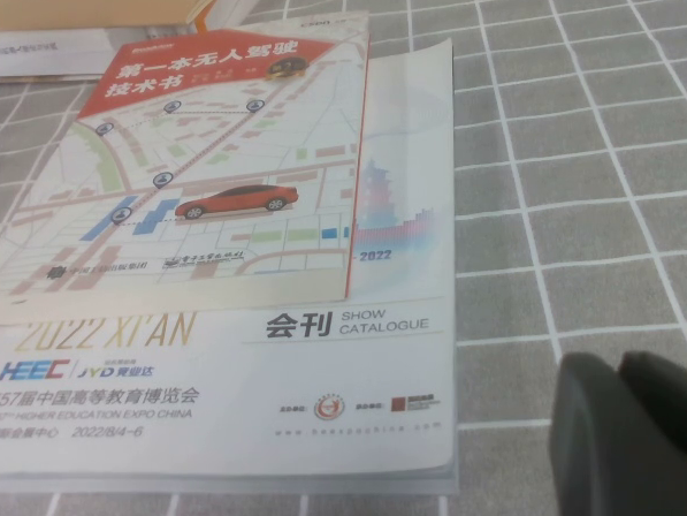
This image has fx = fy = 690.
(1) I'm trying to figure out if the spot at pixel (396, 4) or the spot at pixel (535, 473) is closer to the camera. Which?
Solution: The spot at pixel (535, 473)
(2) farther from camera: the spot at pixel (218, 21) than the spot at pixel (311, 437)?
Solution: Yes
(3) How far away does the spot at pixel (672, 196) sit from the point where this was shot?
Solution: 0.299 meters
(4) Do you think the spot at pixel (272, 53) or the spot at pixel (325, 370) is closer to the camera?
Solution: The spot at pixel (325, 370)
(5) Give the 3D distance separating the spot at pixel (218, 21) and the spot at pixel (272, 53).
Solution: 0.090 meters
